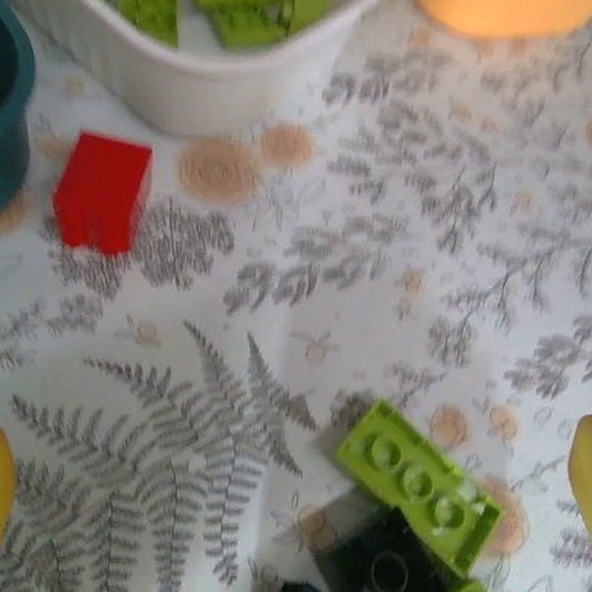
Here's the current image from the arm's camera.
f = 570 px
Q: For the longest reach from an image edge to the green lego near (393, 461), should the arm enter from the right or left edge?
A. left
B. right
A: A.
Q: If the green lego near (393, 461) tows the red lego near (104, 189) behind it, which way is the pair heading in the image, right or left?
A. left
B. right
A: B.
